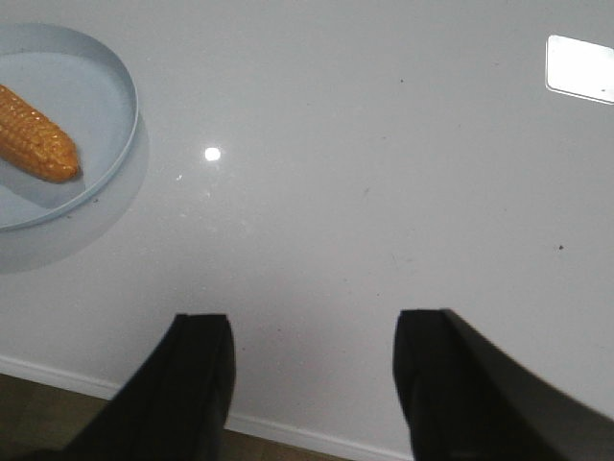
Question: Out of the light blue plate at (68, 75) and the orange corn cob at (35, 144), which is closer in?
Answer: the orange corn cob

